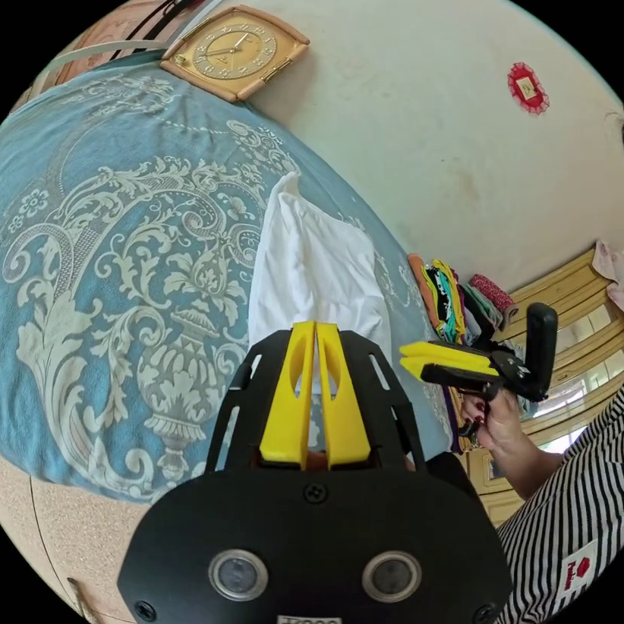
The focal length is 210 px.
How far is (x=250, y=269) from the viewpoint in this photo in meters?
0.329

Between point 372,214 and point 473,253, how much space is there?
1059 mm

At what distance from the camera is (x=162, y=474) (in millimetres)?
122

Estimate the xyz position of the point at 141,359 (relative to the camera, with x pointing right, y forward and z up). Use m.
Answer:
(-0.165, 0.164, -0.042)

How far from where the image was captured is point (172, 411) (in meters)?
0.161

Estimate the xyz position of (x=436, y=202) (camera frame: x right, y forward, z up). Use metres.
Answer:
(0.809, 1.168, 0.738)

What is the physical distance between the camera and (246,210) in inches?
15.34

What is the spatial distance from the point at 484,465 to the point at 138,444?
2.622 metres

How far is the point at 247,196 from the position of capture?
412 mm

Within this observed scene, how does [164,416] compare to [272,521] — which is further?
[164,416]

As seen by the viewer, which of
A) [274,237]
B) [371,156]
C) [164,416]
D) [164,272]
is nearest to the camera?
[164,416]

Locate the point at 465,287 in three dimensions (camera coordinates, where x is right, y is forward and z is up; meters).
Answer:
(1.340, 1.583, 0.244)

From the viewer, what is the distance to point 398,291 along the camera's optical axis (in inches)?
34.79

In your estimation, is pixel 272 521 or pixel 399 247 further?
pixel 399 247

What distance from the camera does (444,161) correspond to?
3.079ft

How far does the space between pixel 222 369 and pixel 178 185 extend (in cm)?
31.6

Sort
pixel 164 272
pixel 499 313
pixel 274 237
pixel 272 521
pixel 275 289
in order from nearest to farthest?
1. pixel 272 521
2. pixel 164 272
3. pixel 275 289
4. pixel 274 237
5. pixel 499 313

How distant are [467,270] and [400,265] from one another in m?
1.040

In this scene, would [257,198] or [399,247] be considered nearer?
[257,198]

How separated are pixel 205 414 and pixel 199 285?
158mm

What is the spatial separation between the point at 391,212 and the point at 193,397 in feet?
4.788

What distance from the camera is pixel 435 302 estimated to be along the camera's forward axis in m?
1.152

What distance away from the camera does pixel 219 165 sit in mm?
389
